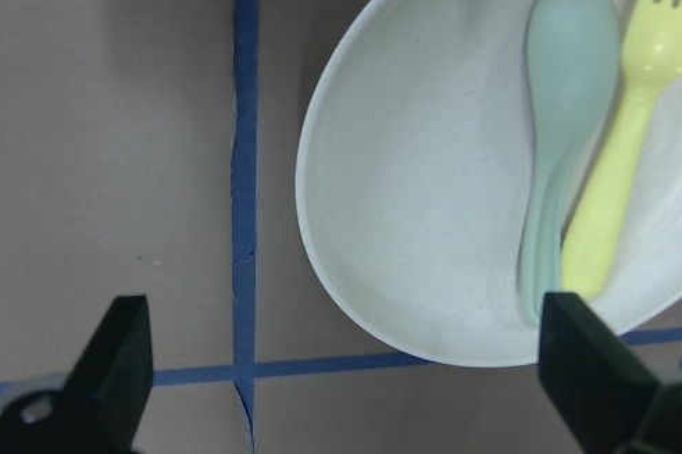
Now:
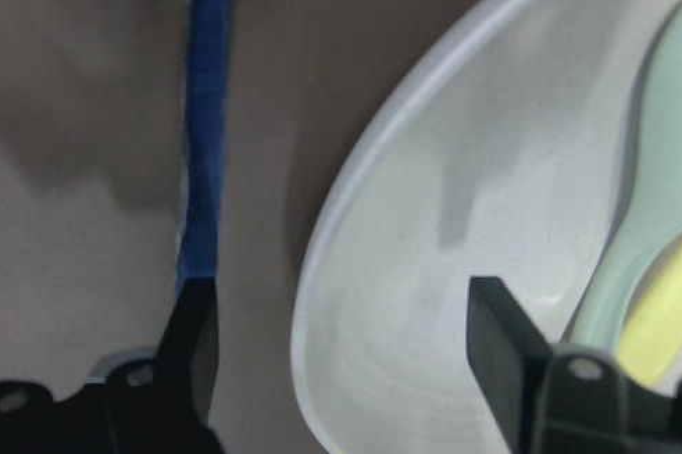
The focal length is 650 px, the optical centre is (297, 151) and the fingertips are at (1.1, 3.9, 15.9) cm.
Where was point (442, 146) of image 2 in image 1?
[392, 81]
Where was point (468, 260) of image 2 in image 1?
[430, 173]
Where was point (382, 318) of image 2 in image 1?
[372, 216]
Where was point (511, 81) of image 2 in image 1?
[433, 38]
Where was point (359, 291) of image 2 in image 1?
[351, 190]
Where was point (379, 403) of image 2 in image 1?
[374, 284]
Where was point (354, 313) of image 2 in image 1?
[350, 206]
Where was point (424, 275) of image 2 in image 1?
[398, 183]
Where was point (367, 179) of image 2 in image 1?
[335, 85]
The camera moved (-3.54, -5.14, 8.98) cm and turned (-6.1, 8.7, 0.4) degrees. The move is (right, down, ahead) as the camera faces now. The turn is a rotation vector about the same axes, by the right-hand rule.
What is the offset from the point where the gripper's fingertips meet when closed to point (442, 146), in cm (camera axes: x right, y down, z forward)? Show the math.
Match in image 1: (392, 81)
Lens distortion: small
Corrected for the turn = (392, 81) rotated by (6.1, -8.7, -0.4) degrees = (293, 11)
Shift in x = 293 − 442 = -149 px
Pixels from centre = 293 − 297 = -4 px
Depth = (focal length × move right − pixels from centre × move ahead) / shift = (650 × (-3.54) − (-4) × 8.98) / (-149) = (-2301 − (-35.92)) / (-149) = -2265.08 / (-149) = 15.2 cm
Right of the camera = (x − centre x) × depth / focal length = (442 − 297) × 15.2 / 650 = 3.4 cm
Down from the camera = (y − centre y) × depth / focal length = (146 − 151) × 15.2 / 650 = -0.1 cm
Offset = (right, down, depth) − fingertips = (3.4, -0.1, 15.2) − (1.1, 3.9, 15.9) = (2.3, -4.0, -0.7) cm
Between the fingers? no
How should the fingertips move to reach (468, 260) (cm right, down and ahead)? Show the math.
Match in image 1: (430, 173)
Lens distortion: small
Corrected for the turn = (430, 173) rotated by (6.1, -8.7, -0.4) degrees = (330, 103)
Shift in y = 103 − 260 = -157 px
Pixels from centre = 103 − 151 = -48 px
Depth = (focal length × move down − pixels from centre × move ahead) / shift = (650 × (-5.14) − (-48) × 8.98) / (-157) = (-3341 − (-431.04)) / (-157) = -2909.96 / (-157) = 18.5 cm
Right of the camera = (x − centre x) × depth / focal length = (468 − 297) × 18.5 / 650 = 4.9 cm
Down from the camera = (y − centre y) × depth / focal length = (260 − 151) × 18.5 / 650 = 3.1 cm
Offset = (right, down, depth) − fingertips = (4.9, 3.1, 18.5) − (1.1, 3.9, 15.9) = (3.8, -0.8, 2.6) cm
Between the fingers? no
